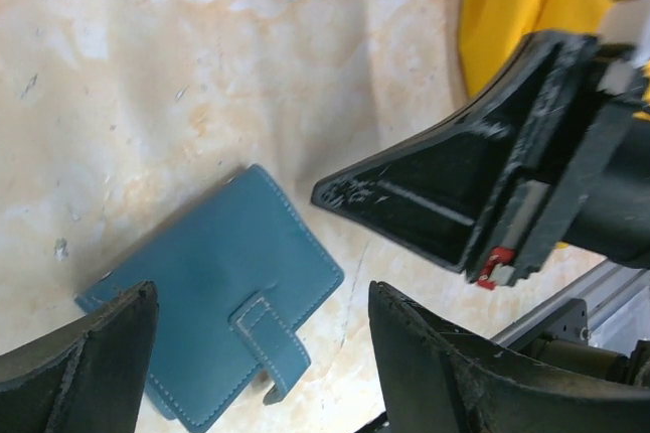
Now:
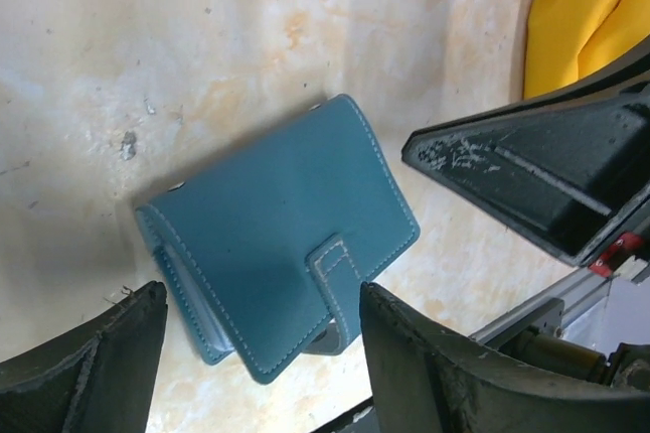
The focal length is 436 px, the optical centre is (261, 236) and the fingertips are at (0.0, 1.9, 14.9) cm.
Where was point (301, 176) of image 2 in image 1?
[216, 247]
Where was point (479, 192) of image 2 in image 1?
[376, 220]
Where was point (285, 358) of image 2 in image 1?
[217, 410]
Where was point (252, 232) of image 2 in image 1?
[172, 304]
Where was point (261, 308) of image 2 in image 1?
[188, 369]
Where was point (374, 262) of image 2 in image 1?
[300, 310]
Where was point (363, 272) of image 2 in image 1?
[289, 321]
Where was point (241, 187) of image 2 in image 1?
[159, 268]
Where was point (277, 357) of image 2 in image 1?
[209, 410]
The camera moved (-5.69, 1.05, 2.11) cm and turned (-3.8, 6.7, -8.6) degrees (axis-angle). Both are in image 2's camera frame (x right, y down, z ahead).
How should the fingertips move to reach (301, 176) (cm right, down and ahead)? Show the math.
In image 1: (216, 247)
Lens distortion: small
With the camera's turn undone = (216, 247) rotated by (3.8, -6.7, 8.6) degrees = (165, 207)
Disparity in x = 165 − 301 = -136 px
Pixels from centre = 165 − 261 = -96 px
Depth = (focal length × move right − pixels from centre × move ahead) / disparity = (436 × (-5.69) − (-96) × 2.11) / (-136) = (-2480.84 − (-202.56)) / (-136) = -2278.28 / (-136) = 16.8 cm
Right of the camera = (x − centre x) × depth / focal length = (301 − 261) × 16.8 / 436 = 1.5 cm
Down from the camera = (y − centre y) × depth / focal length = (176 − 236) × 16.8 / 436 = -2.3 cm
From the fingertips = (right, down, depth) − fingertips = (1.5, -2.3, 16.8) − (0.0, 1.9, 14.9) = (1.5, -4.2, 1.9) cm
Between the fingers? no
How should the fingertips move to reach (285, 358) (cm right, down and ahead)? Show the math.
In image 1: (217, 410)
Lens distortion: small
With the camera's turn undone = (217, 410) rotated by (3.8, -6.7, 8.6) degrees = (143, 369)
Disparity in x = 143 − 285 = -142 px
Pixels from centre = 143 − 261 = -118 px
Depth = (focal length × move right − pixels from centre × move ahead) / disparity = (436 × (-5.69) − (-118) × 2.11) / (-142) = (-2480.84 − (-248.98)) / (-142) = -2231.86 / (-142) = 15.7 cm
Right of the camera = (x − centre x) × depth / focal length = (285 − 261) × 15.7 / 436 = 0.9 cm
Down from the camera = (y − centre y) × depth / focal length = (358 − 236) × 15.7 / 436 = 4.4 cm
From the fingertips = (right, down, depth) − fingertips = (0.9, 4.4, 15.7) − (0.0, 1.9, 14.9) = (0.9, 2.5, 0.8) cm
Between the fingers? no
